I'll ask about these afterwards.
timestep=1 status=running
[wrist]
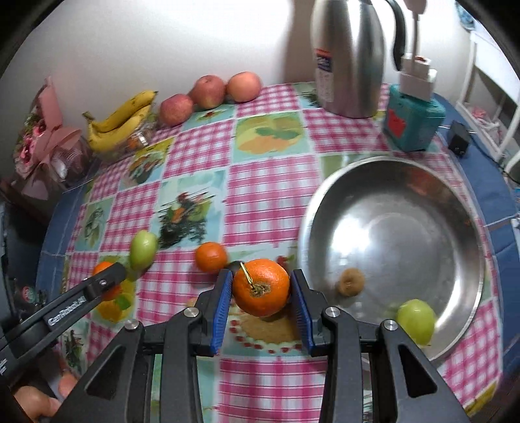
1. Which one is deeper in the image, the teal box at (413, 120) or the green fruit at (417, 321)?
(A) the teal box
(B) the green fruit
A
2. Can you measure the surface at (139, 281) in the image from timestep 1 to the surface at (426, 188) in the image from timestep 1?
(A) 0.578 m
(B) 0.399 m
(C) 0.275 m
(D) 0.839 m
B
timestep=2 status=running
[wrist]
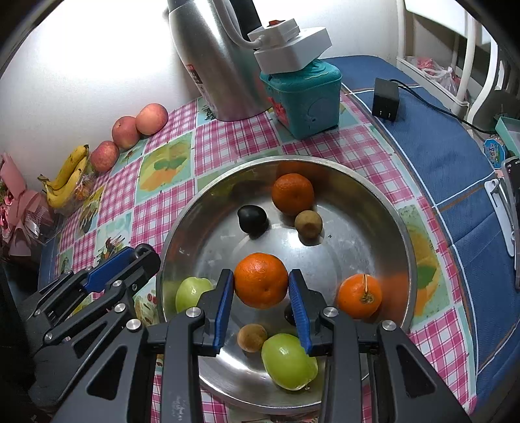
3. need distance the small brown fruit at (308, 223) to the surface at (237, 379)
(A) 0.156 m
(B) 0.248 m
A
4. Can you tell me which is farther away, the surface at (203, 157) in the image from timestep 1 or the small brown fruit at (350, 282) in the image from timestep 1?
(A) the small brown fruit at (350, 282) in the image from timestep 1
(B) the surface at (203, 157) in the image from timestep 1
B
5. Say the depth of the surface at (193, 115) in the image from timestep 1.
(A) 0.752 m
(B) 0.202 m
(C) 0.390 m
C
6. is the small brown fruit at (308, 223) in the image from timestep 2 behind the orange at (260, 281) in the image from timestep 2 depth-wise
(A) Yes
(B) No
A
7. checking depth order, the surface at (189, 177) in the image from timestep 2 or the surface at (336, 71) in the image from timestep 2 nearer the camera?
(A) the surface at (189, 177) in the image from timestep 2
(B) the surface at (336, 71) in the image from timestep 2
B
